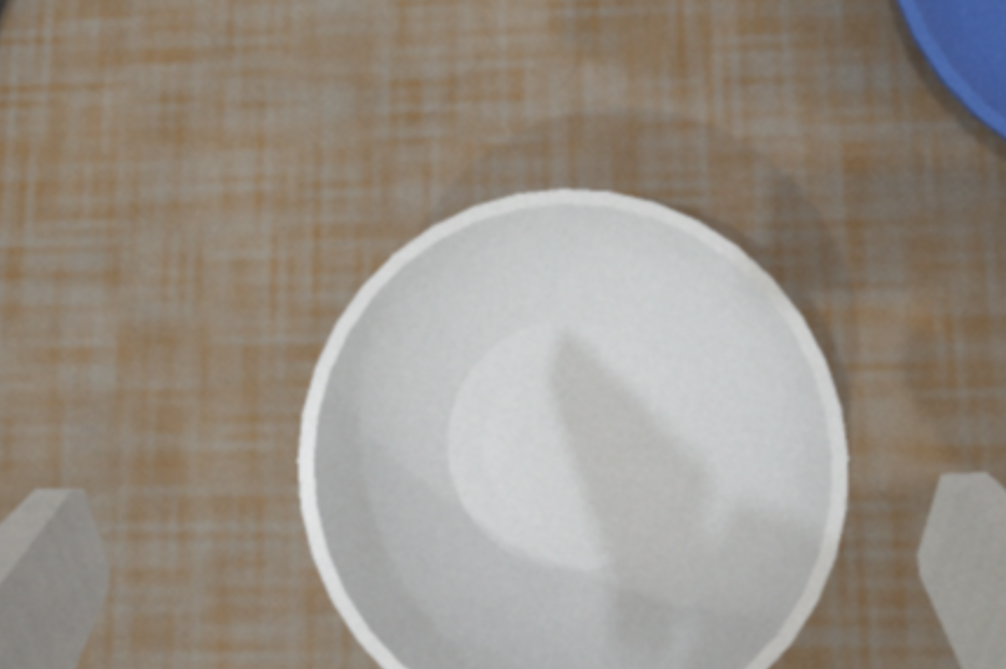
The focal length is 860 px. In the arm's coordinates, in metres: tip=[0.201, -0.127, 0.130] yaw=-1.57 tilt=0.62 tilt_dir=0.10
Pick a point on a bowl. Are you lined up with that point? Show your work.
Bowl: pixel (574, 469)
Where the gripper would land if lowered straight down: (554, 425)
Error right in the picture ≈ 0.005 m
Error up in the picture ≈ -0.011 m
Picture right, in the arm's axes = (cos(yaw), sin(yaw)) = (cos(-1.57), sin(-1.57)) = (0.001, -1.000)
Picture up, in the arm's axes = (-sin(yaw), cos(yaw)) = (1.000, 0.001)
Move = error right × picture right + error up × picture up = 0.005 × (0.001, -1.000) + (-0.011) × (1.000, 0.001) = (-0.011, -0.005) m
New position = tip + move = (0.201, -0.127) + (-0.011, -0.005) = (0.190, -0.132) m
Distance to move = √((-0.011)² + (-0.005)²) = 0.012 m
Lined up (within 0.02 m)? 0.012 < 0.02, so yes
